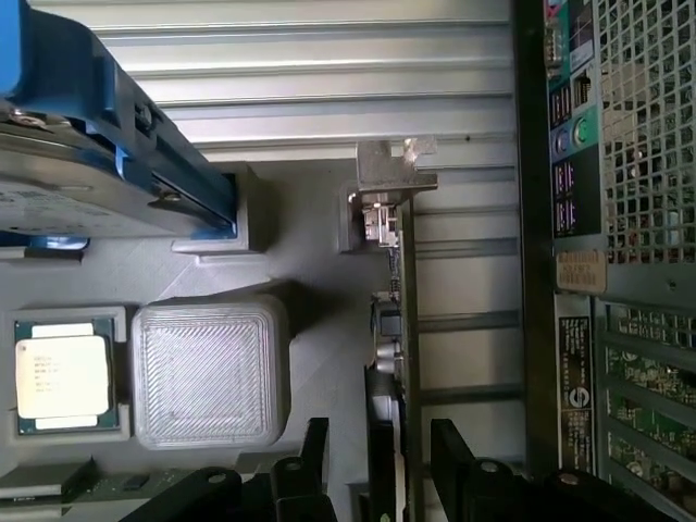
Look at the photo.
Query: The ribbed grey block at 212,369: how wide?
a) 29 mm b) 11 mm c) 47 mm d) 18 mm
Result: a
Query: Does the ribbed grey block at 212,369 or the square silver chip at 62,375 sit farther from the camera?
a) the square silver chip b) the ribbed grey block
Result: a
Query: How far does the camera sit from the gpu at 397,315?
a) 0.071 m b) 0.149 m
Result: b
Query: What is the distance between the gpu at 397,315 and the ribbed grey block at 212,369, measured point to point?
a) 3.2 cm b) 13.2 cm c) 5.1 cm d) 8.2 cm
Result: d
